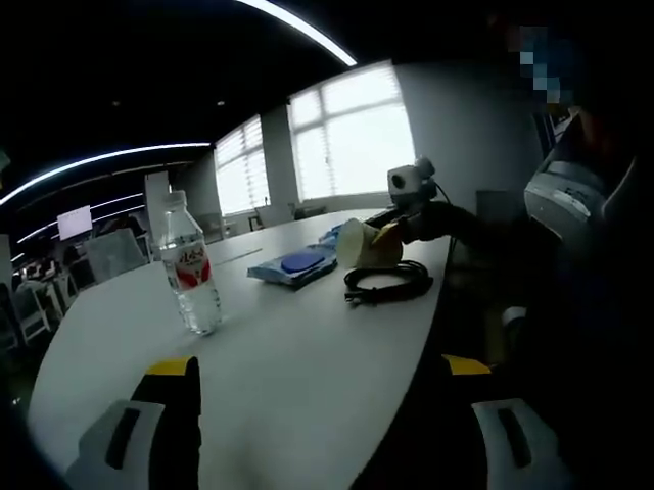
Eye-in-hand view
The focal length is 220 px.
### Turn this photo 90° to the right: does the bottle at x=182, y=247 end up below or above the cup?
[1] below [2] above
2

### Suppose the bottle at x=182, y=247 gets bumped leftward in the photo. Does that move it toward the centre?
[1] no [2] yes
1

